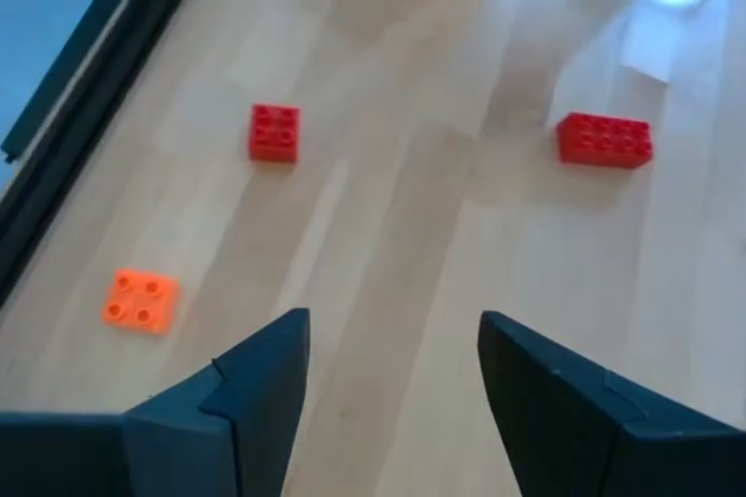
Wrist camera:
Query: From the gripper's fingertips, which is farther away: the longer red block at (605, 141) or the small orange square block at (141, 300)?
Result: longer red block
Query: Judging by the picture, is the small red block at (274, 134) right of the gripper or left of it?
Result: left
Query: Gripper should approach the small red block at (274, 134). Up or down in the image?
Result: up
